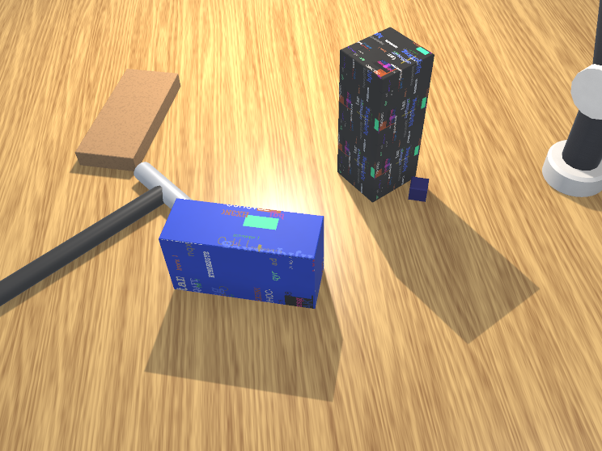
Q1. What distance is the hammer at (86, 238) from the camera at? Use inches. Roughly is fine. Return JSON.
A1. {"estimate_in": 30}

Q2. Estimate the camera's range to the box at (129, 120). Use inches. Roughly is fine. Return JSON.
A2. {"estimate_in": 35}

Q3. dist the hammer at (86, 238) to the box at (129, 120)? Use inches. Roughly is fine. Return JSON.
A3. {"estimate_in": 9}

